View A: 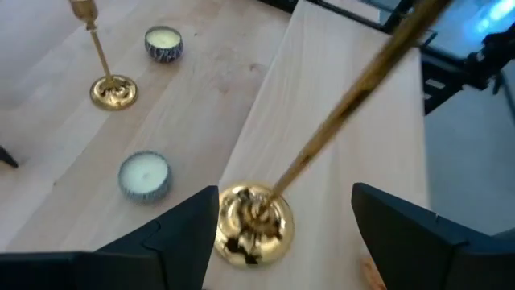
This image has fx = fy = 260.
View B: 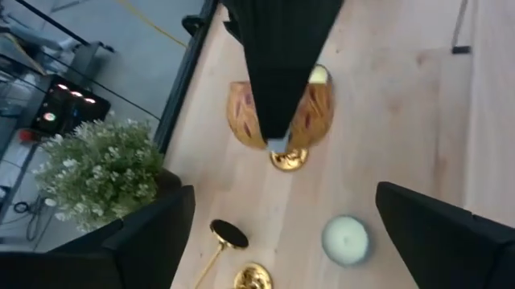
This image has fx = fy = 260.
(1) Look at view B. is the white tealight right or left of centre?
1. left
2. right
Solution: 2.
